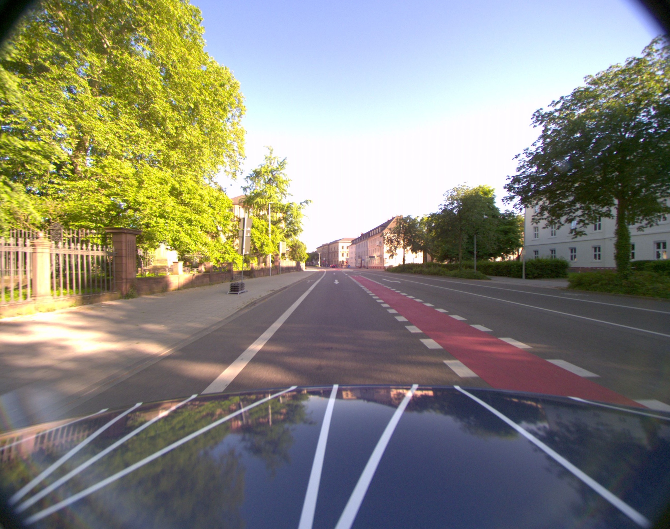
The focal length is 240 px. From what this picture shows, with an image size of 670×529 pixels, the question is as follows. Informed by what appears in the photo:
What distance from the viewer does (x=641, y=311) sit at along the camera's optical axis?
772cm

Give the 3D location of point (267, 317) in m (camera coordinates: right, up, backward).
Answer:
(-2.17, -1.61, -7.46)

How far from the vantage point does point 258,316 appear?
25.5ft

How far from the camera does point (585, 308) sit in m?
8.01

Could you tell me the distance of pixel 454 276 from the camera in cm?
2515

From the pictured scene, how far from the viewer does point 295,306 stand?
9.19 m

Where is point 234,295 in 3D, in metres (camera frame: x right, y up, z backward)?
(-4.79, -1.34, -11.07)

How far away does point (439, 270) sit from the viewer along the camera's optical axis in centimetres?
2932

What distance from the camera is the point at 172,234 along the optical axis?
10.4 metres

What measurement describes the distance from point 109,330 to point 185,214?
22.2ft

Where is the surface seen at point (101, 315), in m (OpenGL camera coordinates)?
(-7.02, -1.44, -7.03)

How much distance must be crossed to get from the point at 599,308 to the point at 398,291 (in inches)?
292

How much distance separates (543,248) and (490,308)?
42.7 meters

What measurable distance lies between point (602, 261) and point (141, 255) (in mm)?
48371

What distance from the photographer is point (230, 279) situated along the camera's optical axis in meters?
17.9

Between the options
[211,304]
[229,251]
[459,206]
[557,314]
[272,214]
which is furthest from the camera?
[272,214]

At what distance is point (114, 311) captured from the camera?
7484 mm

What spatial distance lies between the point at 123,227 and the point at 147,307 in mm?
5905

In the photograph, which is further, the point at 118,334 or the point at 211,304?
the point at 211,304

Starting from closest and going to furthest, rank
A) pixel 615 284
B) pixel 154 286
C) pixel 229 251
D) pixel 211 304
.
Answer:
pixel 211 304 → pixel 154 286 → pixel 615 284 → pixel 229 251

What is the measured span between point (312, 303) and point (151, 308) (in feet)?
18.8

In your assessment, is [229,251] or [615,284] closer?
[615,284]
